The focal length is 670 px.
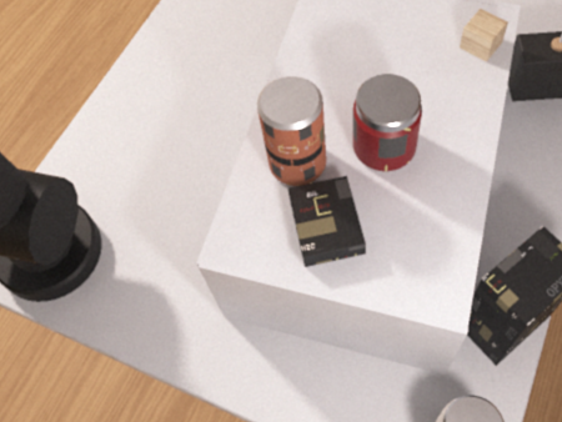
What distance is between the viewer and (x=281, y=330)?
845mm

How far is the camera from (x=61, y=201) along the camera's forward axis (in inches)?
32.07

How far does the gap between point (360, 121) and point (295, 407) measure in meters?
0.354

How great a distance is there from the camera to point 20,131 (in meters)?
2.097

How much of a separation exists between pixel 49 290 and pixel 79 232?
0.082 meters

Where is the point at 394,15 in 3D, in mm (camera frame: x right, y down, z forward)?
(148, -255, 850)

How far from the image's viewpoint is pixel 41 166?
0.998m

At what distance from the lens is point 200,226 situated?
93.1cm

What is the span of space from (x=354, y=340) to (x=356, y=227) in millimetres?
168

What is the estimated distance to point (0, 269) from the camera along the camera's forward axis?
89.0 cm

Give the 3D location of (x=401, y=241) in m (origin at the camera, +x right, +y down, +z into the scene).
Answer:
(0.129, 0.032, 0.709)

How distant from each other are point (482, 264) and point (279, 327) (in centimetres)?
27.8

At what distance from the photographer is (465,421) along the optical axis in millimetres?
669

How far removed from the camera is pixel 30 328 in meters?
1.807
